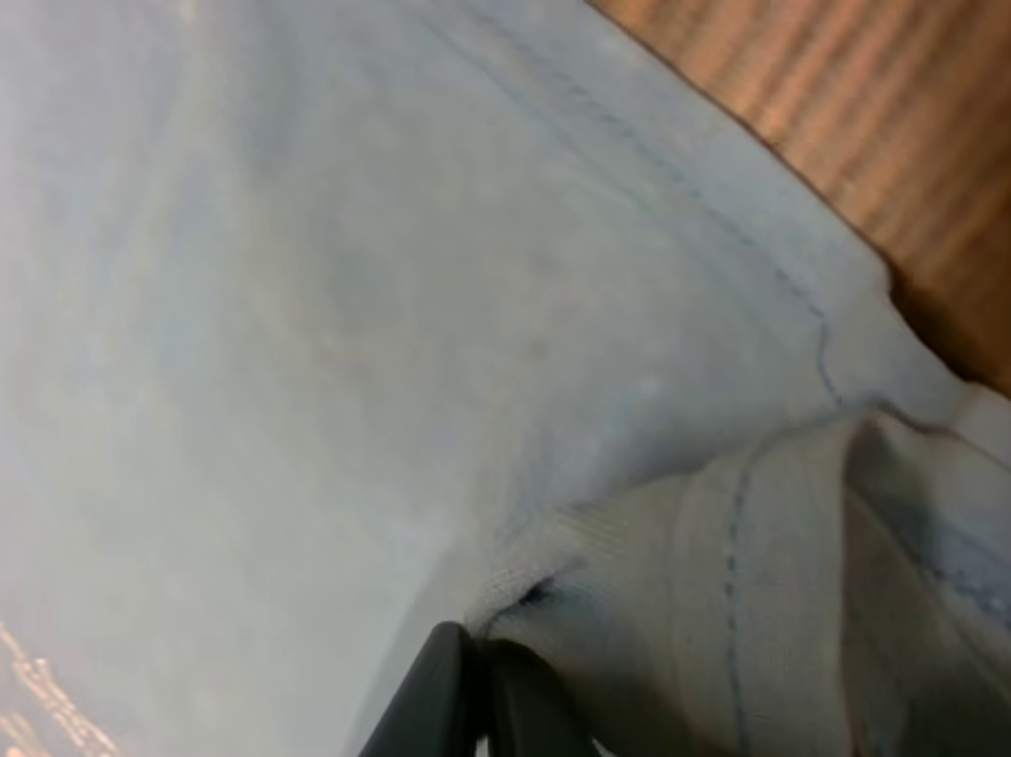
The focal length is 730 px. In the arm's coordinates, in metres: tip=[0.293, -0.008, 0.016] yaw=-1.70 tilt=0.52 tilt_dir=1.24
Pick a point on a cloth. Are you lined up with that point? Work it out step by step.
Cloth: pixel (290, 286)
Spot straight below the gripper: (546, 583)
Error right in the picture ≈ -0.053 m
Error up in the picture ≈ 0.042 m
Picture right, in the arm's axes = (cos(yaw), sin(yaw)) = (cos(-1.70), sin(-1.70)) = (-0.129, -0.992)
Picture up, in the arm's axes = (-sin(yaw), cos(yaw)) = (0.992, -0.129)
Move = error right × picture right + error up × picture up = -0.053 × (-0.129, -0.992) + 0.042 × (0.992, -0.129) = (0.049, 0.047) m
New position = tip + move = (0.293, -0.008) + (0.049, 0.047) = (0.342, 0.039) m
Distance to move = √(0.049² + 0.047²) = 0.068 m
Lined up (within 0.02 m)? 0.068 ≥ 0.02, so no
